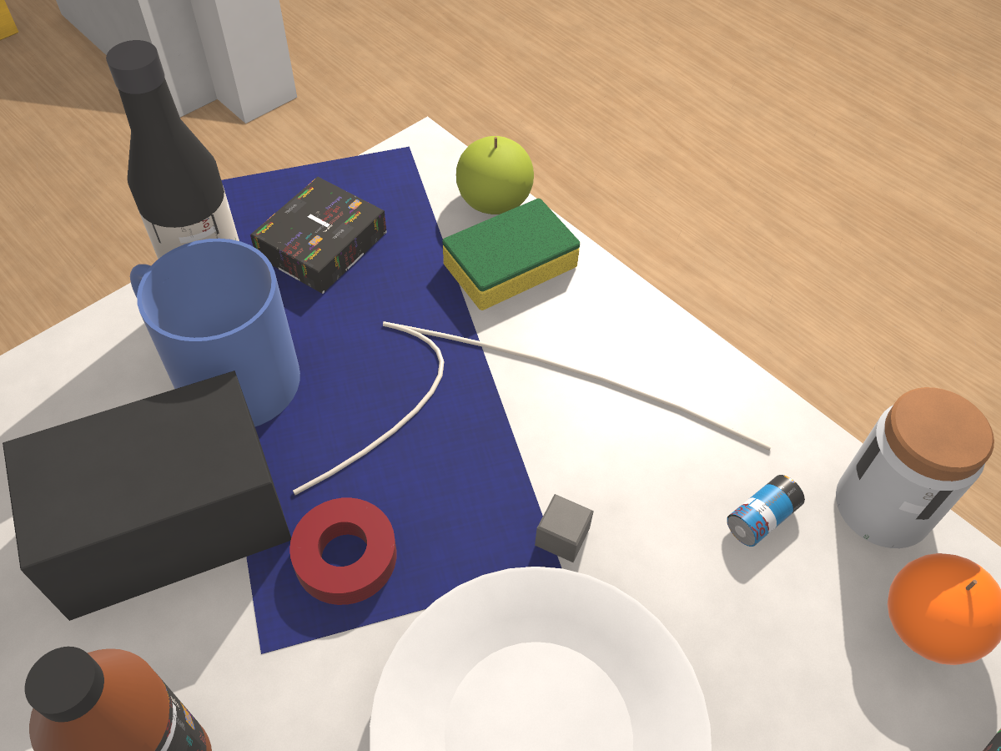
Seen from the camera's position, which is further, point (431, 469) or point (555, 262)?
point (555, 262)

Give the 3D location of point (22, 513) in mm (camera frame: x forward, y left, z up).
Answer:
(546, 282, -81)

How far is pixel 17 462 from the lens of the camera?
0.566 meters

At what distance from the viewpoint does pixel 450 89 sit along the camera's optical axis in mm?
1924

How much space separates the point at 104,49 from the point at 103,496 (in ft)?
5.546

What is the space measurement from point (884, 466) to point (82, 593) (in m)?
0.504

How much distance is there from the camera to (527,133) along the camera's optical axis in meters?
1.850

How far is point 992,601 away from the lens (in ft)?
1.807

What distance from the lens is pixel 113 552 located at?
55.1 centimetres

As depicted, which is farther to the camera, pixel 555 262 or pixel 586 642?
pixel 555 262

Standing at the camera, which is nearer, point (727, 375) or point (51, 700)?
point (51, 700)

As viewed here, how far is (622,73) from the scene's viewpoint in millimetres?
1971

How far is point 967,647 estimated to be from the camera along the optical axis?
54.8cm

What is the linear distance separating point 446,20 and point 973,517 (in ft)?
4.823

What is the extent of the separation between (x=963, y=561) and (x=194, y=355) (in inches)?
19.68

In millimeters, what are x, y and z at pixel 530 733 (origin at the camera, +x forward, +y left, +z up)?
(554, -18, -214)

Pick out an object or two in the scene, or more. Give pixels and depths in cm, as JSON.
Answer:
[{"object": "mug", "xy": [216, 304], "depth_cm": 69.2}]

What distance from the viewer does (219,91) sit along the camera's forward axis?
1.849 meters
